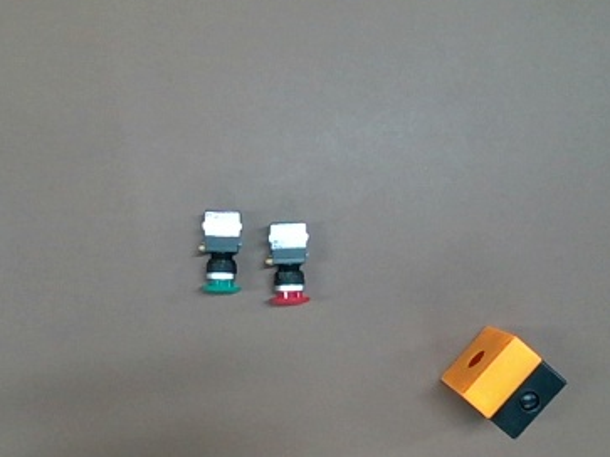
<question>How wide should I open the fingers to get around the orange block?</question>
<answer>approximately 7.0 cm</answer>
